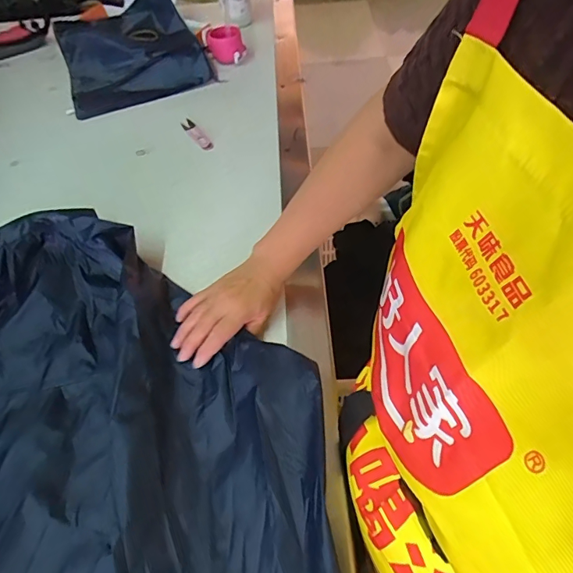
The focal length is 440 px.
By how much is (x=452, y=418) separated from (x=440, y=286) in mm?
70

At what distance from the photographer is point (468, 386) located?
0.22 metres

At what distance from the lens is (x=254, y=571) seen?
36.5 cm

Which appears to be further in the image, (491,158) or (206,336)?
(206,336)

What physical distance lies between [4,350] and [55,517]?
0.21 metres

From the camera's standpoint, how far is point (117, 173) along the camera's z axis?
0.84 m

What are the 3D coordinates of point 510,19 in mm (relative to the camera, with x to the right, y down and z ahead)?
(114, -136, 225)

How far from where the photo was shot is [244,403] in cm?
45.4

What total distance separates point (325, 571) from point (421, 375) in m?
0.20

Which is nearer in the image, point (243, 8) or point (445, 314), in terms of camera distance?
point (445, 314)

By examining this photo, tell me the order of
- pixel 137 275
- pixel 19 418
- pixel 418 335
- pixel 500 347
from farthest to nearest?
pixel 137 275, pixel 19 418, pixel 418 335, pixel 500 347

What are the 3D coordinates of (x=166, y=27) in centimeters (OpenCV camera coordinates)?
(-26.4, -57.0, 97.4)

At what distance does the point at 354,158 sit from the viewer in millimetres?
444

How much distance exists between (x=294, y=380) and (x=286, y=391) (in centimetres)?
1.5

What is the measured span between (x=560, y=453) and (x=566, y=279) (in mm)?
69

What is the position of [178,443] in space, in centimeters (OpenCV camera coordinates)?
(-10.9, 15.8, 44.5)

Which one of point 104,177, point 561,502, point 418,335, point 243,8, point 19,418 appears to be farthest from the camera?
point 243,8

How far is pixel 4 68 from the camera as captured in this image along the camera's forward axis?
972mm

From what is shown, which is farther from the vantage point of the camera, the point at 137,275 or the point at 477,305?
the point at 137,275

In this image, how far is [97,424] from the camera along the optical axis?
1.542 feet

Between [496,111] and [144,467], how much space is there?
1.302 feet

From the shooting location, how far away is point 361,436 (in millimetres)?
368

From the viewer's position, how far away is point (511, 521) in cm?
19.1
